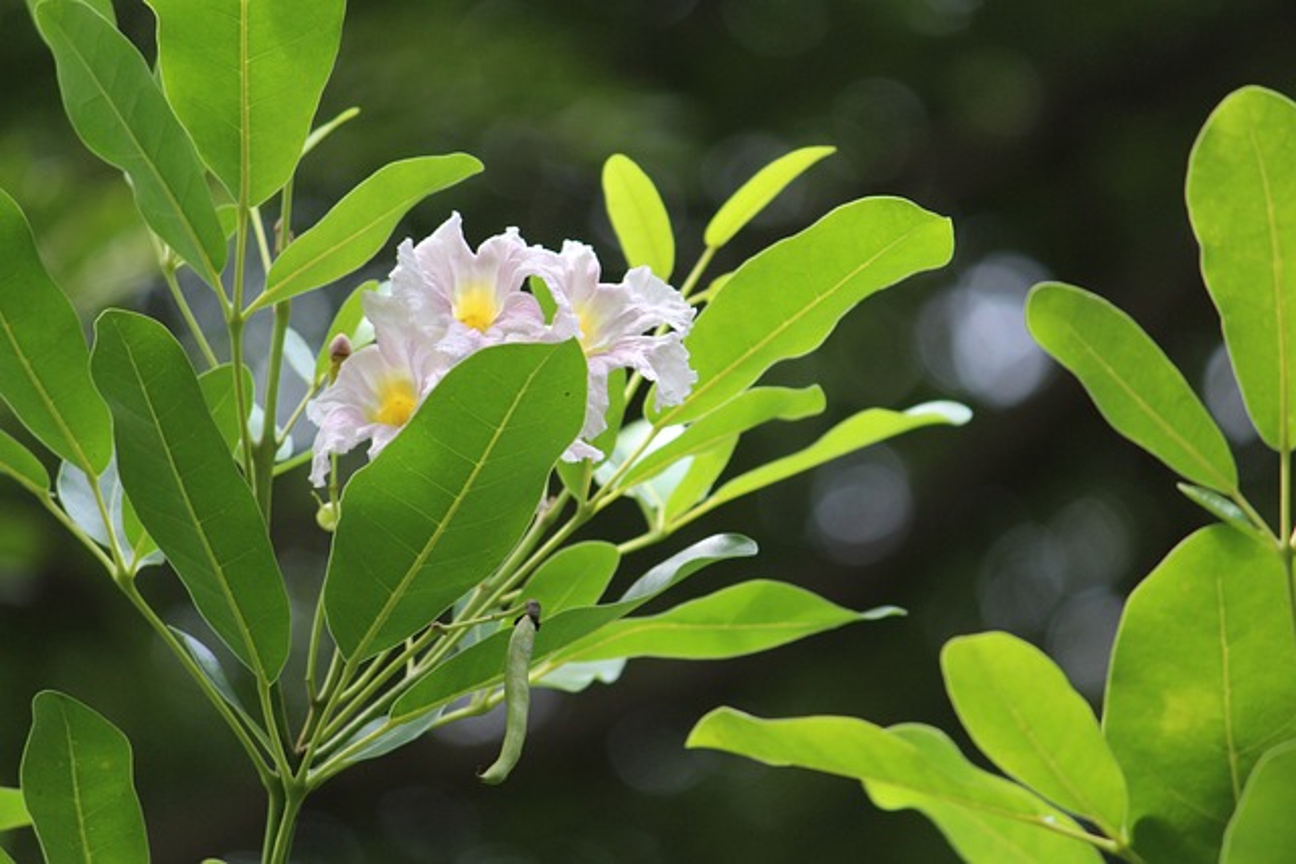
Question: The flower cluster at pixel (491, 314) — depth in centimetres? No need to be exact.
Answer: 79

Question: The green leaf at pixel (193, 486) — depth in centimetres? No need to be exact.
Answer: 75

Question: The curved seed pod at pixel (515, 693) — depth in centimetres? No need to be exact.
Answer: 73

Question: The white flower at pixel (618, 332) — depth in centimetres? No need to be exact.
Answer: 81

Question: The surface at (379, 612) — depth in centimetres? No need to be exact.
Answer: 76

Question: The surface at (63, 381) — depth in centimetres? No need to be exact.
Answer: 80

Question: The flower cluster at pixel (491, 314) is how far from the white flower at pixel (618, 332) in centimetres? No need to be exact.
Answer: 5

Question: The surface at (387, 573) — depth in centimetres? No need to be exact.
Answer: 76

